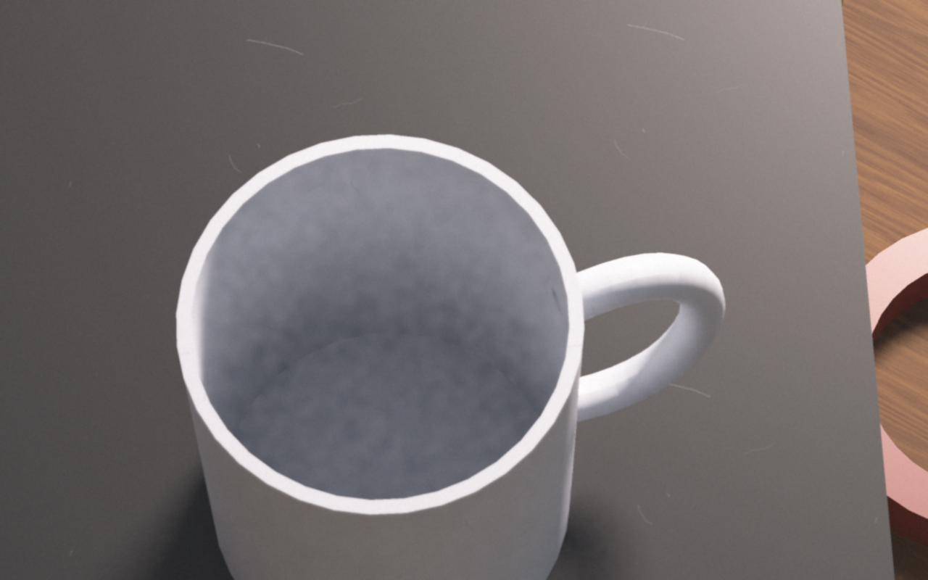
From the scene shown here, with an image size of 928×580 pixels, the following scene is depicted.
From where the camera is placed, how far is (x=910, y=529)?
109.6 centimetres

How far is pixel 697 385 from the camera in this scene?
856 millimetres

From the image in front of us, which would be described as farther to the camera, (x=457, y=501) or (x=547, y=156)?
(x=547, y=156)

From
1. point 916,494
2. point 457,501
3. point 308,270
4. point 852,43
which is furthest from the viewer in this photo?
point 852,43

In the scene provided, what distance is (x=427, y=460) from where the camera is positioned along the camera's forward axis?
845 millimetres

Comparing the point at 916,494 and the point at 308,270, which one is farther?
the point at 916,494

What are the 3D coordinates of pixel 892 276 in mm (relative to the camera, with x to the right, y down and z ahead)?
(133, -4, 1110)

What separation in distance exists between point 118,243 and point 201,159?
30 mm

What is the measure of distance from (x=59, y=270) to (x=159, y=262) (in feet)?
0.08

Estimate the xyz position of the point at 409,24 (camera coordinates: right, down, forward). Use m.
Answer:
(-0.014, -0.066, 0.892)

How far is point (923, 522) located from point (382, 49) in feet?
0.93

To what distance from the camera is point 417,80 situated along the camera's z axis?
0.89 meters

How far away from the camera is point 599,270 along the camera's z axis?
76.3cm

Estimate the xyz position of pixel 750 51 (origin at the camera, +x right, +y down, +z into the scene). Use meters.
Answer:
(0.071, -0.060, 0.889)

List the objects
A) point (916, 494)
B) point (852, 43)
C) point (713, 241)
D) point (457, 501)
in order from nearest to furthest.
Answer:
point (457, 501)
point (713, 241)
point (916, 494)
point (852, 43)

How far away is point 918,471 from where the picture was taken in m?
1.09

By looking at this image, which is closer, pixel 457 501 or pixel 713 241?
pixel 457 501

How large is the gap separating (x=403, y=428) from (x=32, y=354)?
92 mm

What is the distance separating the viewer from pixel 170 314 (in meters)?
0.86

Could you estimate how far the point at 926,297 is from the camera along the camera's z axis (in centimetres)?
113.3

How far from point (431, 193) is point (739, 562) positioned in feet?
0.42

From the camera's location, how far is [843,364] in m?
0.86

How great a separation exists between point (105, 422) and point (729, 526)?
0.15 meters
